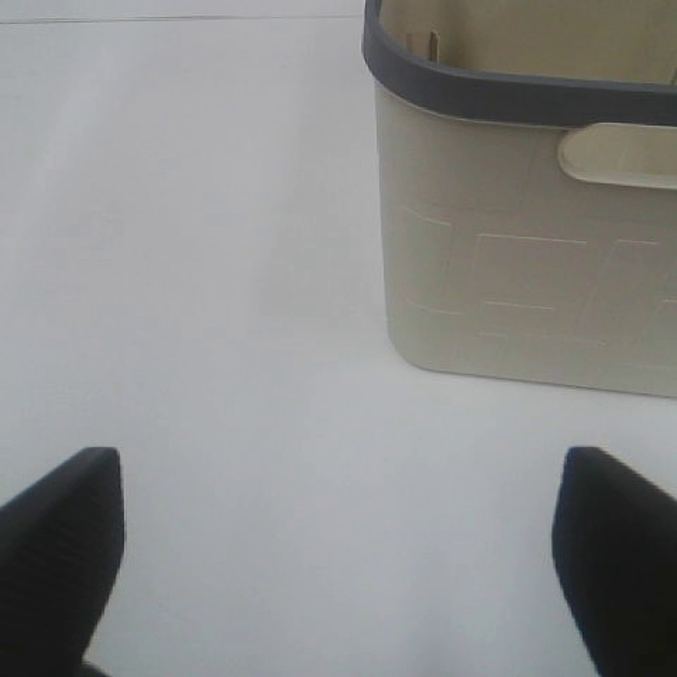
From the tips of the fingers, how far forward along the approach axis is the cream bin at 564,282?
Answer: 0.207m
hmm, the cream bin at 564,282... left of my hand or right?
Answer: right
